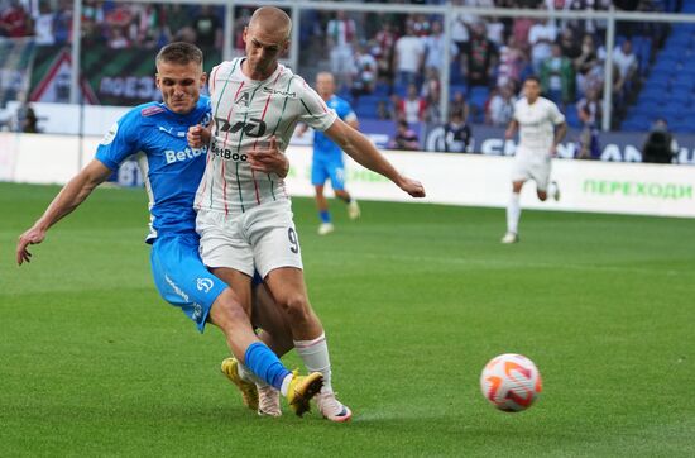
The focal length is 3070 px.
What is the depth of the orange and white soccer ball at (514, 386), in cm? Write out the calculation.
Opposite edges: (479, 382), (542, 382)
Actual span ≈ 31.4 cm
Span in pixels = 542 - 479 = 63 px
Distance = focal length * actual span / span in pixels = 3070 * 31.4 / 63 = 1530.1 cm
